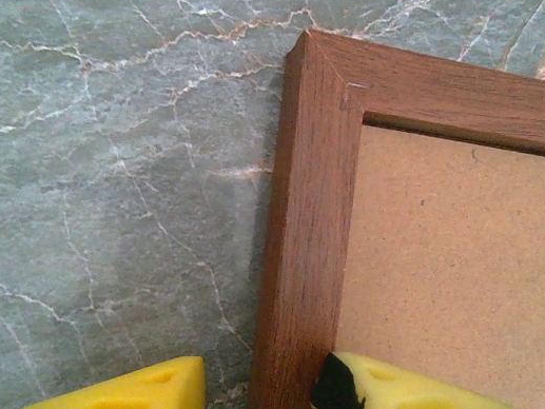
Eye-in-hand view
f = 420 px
Estimate the distance between the camera and the point at <445, 97>. Answer: About 10 centimetres
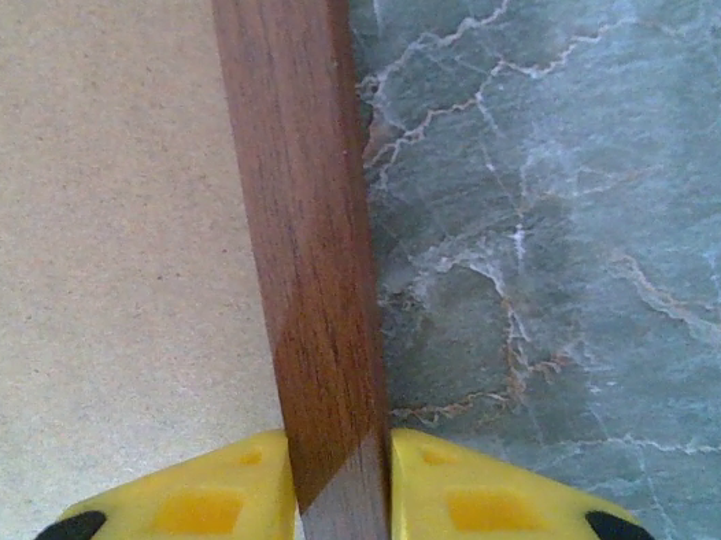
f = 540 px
Estimate the distance between the camera and the point at <712, 55>. Answer: About 7 centimetres
